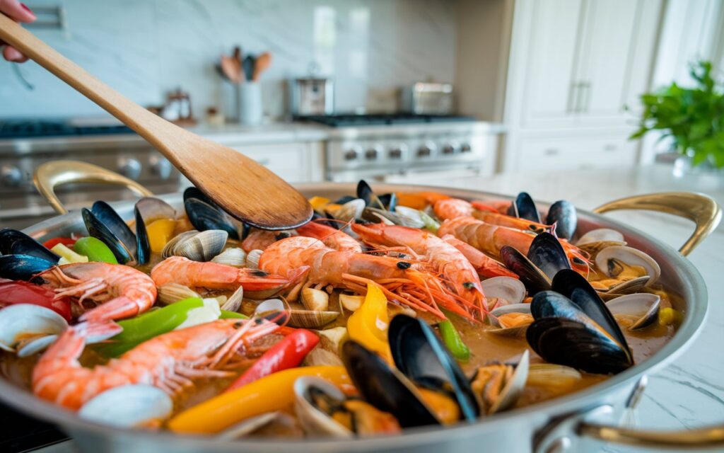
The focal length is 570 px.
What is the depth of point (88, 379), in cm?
26.8
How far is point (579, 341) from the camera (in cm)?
29.7
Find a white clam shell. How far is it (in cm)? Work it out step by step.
Pixel: (128, 405)
Edge pixels: (78, 411), (172, 401)
Apparent size = √((172 − 78)² + (411 − 401)²) = 95 px
Actual size ≈ 4.3 cm
Depth = focal length × actual size ÷ apparent size = 570 × 4.3 ÷ 95 = 25.8 cm
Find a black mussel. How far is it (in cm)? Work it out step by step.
Pixel: (576, 345)
Edge pixels: (527, 330), (632, 364)
Apparent size = √((632 − 527)² + (364 − 330)²) = 110 px
Actual size ≈ 5.9 cm
Depth = focal length × actual size ÷ apparent size = 570 × 5.9 ÷ 110 = 30.6 cm
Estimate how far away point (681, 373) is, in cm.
35.2
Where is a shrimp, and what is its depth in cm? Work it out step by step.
Pixel: (145, 360)
Edge pixels: (32, 380), (277, 328)
Apparent size = √((277 − 32)² + (380 − 328)²) = 250 px
Actual size ≈ 13.0 cm
Depth = focal length × actual size ÷ apparent size = 570 × 13.0 ÷ 250 = 29.6 cm
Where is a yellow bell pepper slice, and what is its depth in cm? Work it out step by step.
Pixel: (250, 399)
Edge pixels: (170, 428), (343, 367)
Apparent size = √((343 − 170)² + (428 − 367)²) = 183 px
Actual size ≈ 8.7 cm
Depth = focal length × actual size ÷ apparent size = 570 × 8.7 ÷ 183 = 27.1 cm
